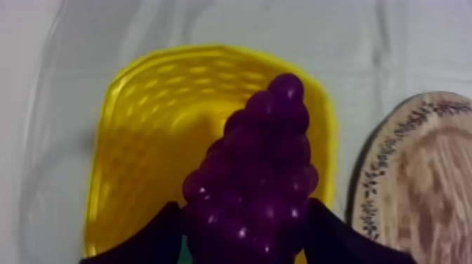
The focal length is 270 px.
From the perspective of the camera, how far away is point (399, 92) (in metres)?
0.299

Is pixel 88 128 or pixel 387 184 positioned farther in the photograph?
pixel 88 128

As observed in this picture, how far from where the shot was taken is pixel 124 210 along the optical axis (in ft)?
0.763

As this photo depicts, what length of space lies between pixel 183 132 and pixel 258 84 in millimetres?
103

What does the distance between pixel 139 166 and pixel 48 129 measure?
189 mm

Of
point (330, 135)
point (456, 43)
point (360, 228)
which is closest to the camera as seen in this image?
point (330, 135)

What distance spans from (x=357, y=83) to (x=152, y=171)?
26.0 cm

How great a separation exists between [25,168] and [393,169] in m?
0.500

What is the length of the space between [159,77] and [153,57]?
3.0 cm

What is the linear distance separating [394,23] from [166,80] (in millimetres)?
319

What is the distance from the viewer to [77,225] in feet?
0.973

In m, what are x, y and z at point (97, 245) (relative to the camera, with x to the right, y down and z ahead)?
(-0.114, 0.091, 0.189)

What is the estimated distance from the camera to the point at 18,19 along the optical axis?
286 mm

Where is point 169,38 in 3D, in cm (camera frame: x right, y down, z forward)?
(-8.9, -12.8, 33.9)

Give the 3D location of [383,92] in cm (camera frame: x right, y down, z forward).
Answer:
(18.5, -5.3, 30.2)

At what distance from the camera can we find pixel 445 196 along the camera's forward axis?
0.871 feet

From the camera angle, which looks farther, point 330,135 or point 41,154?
point 41,154

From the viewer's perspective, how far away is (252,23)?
333 millimetres

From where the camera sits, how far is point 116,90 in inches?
8.37

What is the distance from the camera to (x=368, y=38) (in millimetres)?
316

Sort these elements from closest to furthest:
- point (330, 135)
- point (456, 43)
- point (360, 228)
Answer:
point (330, 135)
point (360, 228)
point (456, 43)

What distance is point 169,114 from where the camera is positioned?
292 millimetres

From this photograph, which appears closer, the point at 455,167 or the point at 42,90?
the point at 455,167
